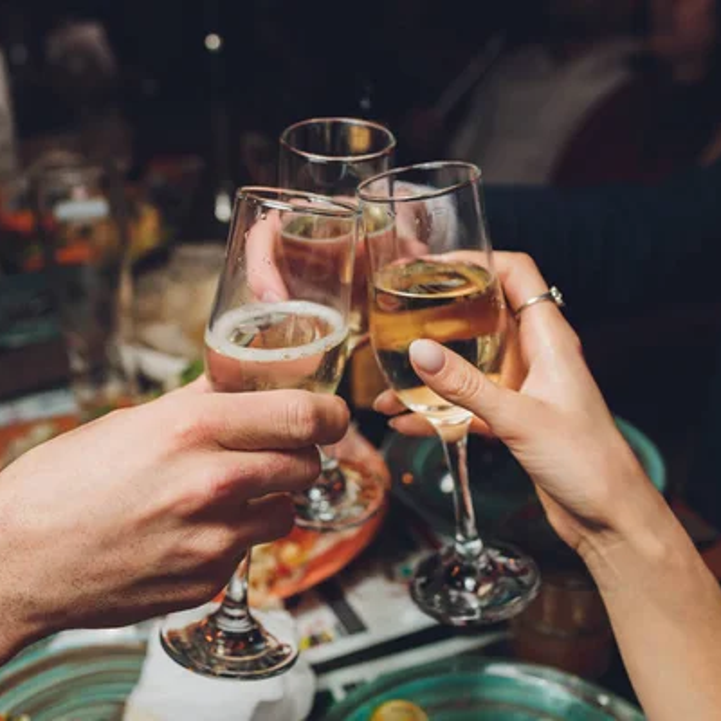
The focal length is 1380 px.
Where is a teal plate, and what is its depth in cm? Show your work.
Pixel: (485, 476)
Edge pixels: (392, 487), (662, 465)
Apparent span = √((662 − 392)² + (487 − 465)²) = 271 px
Actual span ≈ 22.0 cm
Distance = focal length × actual span / apparent span = 1380 × 22.0 / 271 = 112.0 cm
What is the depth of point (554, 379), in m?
0.932
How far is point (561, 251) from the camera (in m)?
1.465
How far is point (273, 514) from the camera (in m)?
0.882
